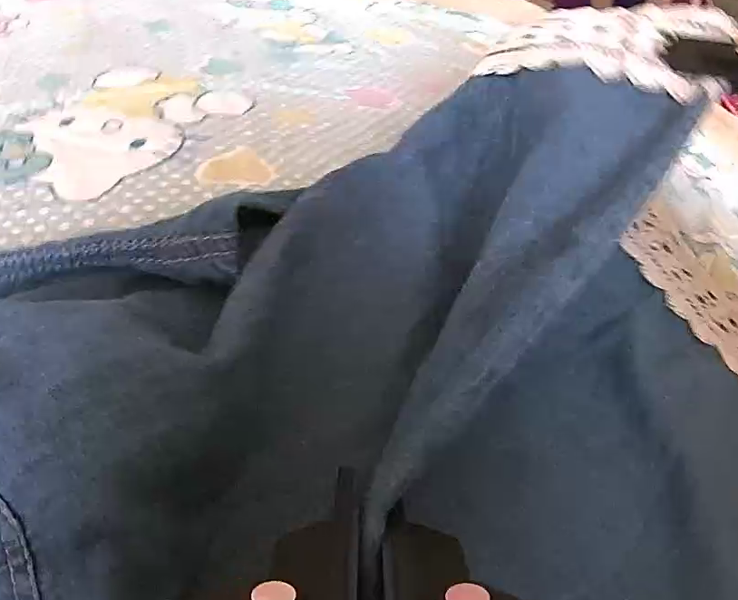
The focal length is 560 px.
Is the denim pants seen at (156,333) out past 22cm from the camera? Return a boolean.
False
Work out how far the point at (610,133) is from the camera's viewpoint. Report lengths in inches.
8.0in
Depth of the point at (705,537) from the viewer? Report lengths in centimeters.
14.5cm
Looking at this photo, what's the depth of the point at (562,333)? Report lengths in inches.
7.8in
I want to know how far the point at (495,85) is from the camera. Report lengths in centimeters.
22.3cm
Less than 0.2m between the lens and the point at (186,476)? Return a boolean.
True
